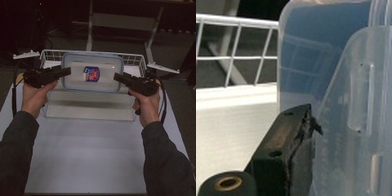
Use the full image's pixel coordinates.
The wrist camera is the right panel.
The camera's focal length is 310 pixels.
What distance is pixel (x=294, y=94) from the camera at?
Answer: 15.7 centimetres.
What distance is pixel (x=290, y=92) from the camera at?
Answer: 16.1 centimetres.
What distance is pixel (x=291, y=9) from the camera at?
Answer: 15.0 centimetres.
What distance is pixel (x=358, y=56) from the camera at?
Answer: 9.8 centimetres.
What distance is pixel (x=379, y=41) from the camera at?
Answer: 9.2 centimetres.
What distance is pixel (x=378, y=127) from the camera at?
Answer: 9.4 centimetres.
